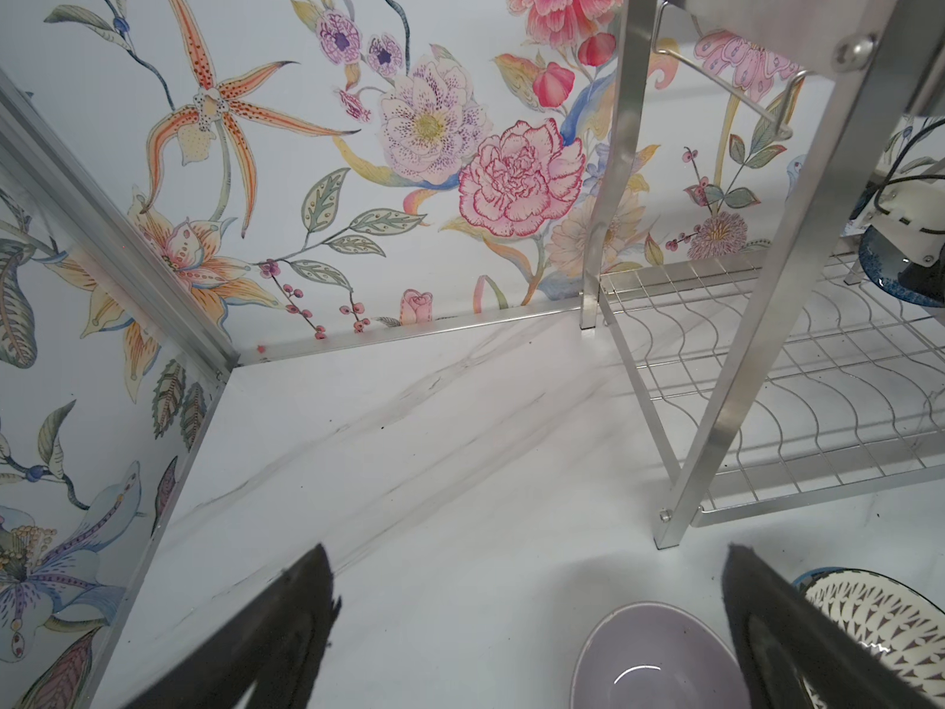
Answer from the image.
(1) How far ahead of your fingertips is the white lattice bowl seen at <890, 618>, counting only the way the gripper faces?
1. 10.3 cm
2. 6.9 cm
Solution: 1. 10.3 cm
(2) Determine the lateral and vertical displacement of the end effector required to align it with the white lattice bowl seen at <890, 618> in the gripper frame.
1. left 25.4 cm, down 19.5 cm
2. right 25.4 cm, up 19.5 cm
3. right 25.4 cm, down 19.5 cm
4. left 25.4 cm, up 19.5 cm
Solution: 3. right 25.4 cm, down 19.5 cm
